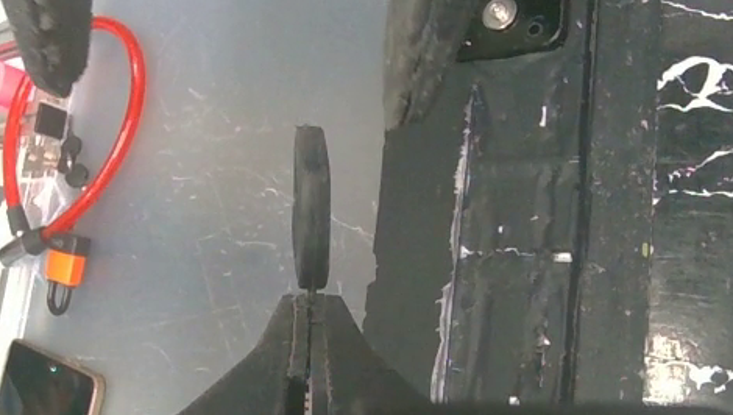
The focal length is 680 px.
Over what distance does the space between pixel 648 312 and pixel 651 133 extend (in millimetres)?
86

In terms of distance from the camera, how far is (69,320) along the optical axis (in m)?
0.58

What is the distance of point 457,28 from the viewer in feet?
0.29

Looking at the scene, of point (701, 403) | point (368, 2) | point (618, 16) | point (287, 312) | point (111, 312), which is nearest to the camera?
point (287, 312)

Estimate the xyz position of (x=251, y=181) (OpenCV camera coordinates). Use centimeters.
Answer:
(-8.3, -1.8, 48.3)

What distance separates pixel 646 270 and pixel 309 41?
0.28 meters

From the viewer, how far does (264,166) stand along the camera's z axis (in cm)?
47.9

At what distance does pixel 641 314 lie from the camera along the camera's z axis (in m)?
0.32

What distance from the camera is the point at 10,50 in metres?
0.73

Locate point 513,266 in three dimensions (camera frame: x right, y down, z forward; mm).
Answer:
(76, 31, 359)

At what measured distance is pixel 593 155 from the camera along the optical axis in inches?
13.76

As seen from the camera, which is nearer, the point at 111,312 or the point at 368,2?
the point at 368,2

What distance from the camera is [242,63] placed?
0.52m

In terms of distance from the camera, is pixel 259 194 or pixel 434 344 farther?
pixel 259 194

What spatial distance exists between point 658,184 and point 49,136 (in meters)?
0.55

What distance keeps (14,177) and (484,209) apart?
0.48 m

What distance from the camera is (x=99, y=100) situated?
0.62 meters

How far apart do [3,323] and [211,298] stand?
0.29 meters

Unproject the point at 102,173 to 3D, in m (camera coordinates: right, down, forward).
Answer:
(-0.232, -0.029, 0.580)

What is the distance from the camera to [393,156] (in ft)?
1.36

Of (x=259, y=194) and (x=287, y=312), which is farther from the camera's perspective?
(x=259, y=194)

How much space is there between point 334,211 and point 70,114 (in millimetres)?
361

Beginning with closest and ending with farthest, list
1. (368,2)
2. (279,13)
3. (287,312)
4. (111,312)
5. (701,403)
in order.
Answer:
(287,312) → (701,403) → (368,2) → (279,13) → (111,312)
